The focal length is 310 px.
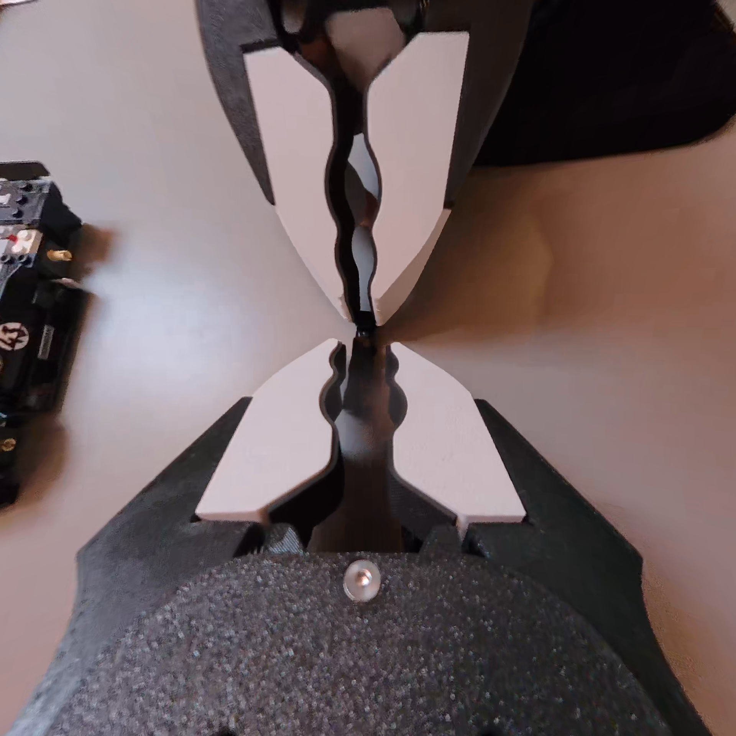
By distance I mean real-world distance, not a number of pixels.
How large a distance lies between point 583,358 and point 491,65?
12.1 cm

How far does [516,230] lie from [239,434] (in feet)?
0.556

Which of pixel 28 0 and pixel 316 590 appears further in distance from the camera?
pixel 28 0

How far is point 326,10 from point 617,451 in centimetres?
19.0

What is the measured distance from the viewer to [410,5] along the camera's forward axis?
0.079 meters

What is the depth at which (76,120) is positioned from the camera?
0.669 ft

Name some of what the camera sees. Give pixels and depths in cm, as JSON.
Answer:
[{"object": "pale table", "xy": [167, 326], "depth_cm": 16.1}, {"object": "half-built black Lego car", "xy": [23, 318], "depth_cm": 14.5}]

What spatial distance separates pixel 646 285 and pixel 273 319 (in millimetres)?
188

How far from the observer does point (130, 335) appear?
160 mm

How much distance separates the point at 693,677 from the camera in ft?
0.368

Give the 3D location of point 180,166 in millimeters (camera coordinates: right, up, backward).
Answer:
(-115, 124, -190)

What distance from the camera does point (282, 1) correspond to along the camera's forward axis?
0.288 ft

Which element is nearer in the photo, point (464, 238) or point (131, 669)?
point (131, 669)

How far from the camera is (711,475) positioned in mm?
130

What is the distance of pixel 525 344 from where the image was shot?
0.149 meters

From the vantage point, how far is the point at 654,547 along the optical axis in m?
0.124

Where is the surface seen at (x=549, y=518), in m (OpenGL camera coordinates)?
(0.037, -0.031, -0.063)

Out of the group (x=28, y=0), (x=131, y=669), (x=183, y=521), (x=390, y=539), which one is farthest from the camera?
(x=28, y=0)
